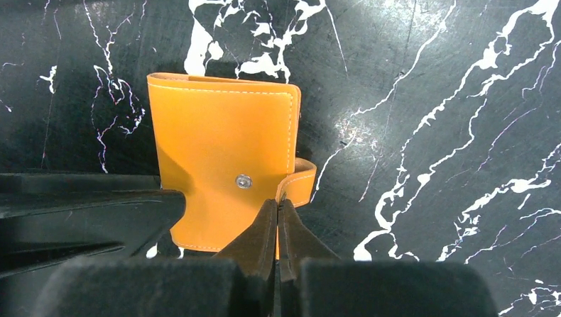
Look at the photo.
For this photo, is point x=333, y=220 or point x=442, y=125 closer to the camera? point x=442, y=125
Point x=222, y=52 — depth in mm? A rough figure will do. approximately 154 mm
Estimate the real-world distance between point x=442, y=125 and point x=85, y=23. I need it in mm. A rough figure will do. approximately 190 mm
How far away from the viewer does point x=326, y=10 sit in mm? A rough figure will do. approximately 143 mm
